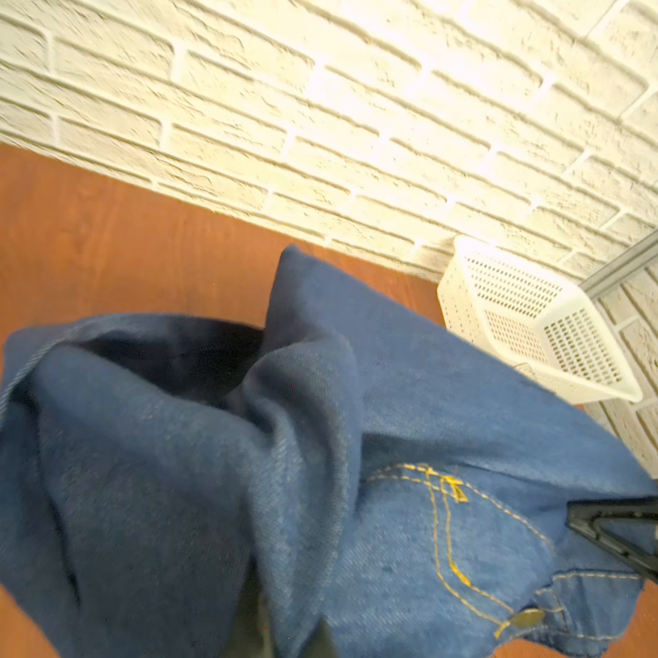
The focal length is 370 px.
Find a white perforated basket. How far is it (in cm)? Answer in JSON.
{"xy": [512, 307], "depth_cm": 82.4}
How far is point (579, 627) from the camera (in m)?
0.241
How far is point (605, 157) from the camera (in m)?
0.592
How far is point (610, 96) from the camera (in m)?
0.518
